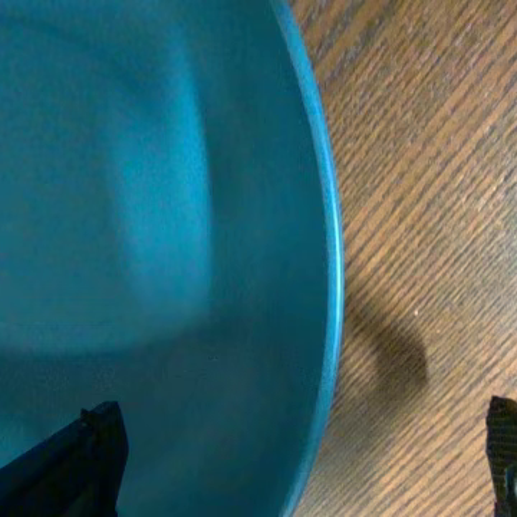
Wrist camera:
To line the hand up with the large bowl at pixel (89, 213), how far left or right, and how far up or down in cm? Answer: 5.7 cm left, 2.8 cm up
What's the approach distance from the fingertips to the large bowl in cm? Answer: About 5.0 cm
